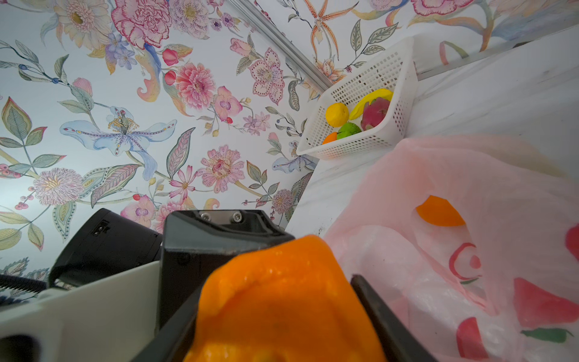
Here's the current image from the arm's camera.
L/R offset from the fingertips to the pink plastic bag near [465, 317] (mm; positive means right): 228
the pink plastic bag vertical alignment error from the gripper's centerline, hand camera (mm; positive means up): -177
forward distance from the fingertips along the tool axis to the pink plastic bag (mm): 92
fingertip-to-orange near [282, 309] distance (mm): 27
